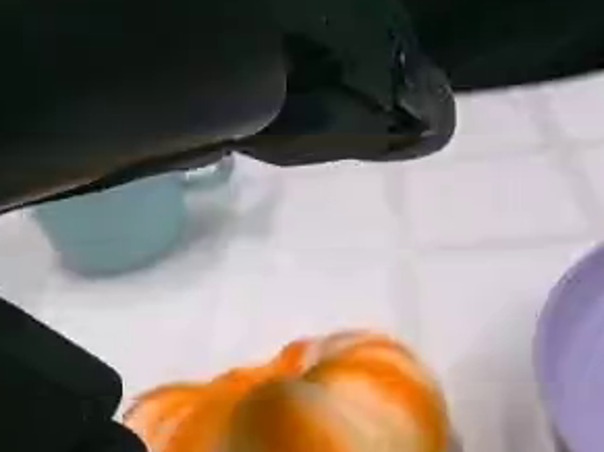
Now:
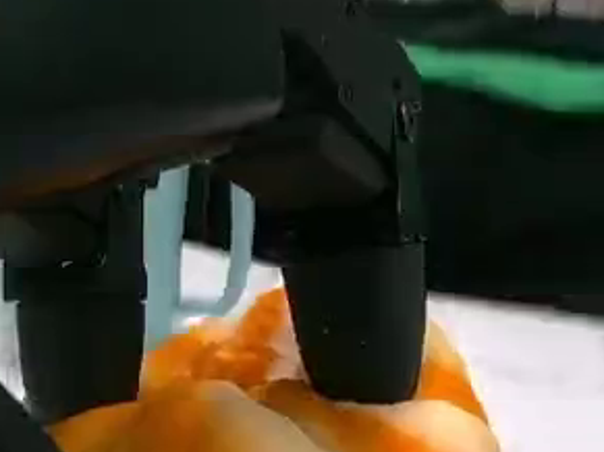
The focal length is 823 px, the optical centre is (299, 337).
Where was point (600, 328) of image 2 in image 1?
[522, 95]
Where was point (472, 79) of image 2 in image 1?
out of view
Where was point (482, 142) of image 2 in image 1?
out of view
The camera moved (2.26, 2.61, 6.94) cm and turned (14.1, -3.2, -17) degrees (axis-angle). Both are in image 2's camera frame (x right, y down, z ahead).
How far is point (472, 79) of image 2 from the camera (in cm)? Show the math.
Match in image 1: out of view, so can't triangulate
Estimated depth ≈ 57.7 cm
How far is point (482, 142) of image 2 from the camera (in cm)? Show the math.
Match in image 1: out of view, so can't triangulate
Estimated depth ≈ 57.0 cm
